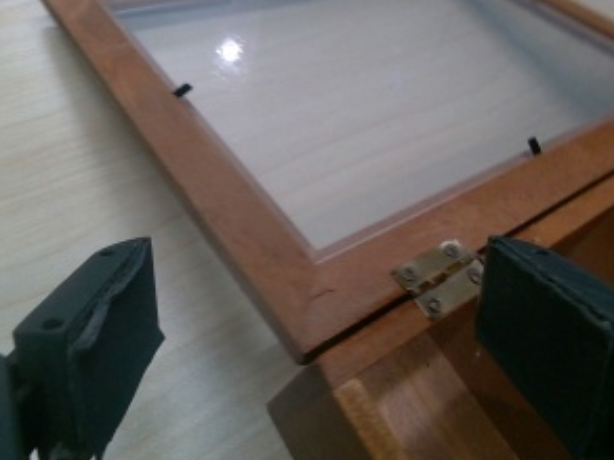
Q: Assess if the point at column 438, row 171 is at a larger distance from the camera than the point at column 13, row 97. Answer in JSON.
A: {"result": true}
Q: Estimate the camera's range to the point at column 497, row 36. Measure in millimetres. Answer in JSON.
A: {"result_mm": 292}
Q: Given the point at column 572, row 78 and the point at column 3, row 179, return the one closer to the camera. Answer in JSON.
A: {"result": "point at column 3, row 179"}
